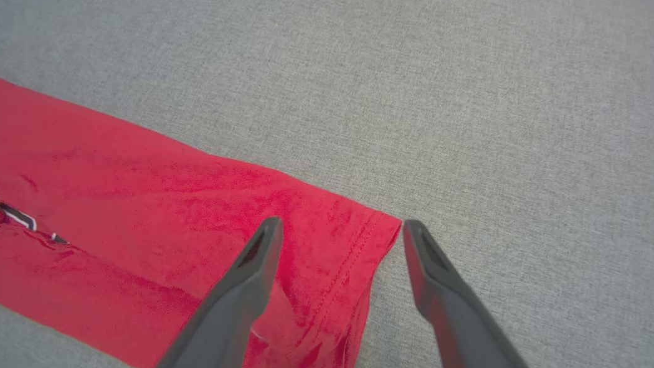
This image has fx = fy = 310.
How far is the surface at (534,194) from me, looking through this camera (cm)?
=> About 18.4 centimetres
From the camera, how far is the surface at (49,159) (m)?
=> About 0.213 metres
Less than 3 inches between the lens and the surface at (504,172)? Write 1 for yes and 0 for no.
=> 0
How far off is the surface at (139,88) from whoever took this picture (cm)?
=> About 23.7 centimetres
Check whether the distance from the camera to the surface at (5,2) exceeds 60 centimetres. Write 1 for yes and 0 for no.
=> 0
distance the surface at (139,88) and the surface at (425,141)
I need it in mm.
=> About 216 millimetres
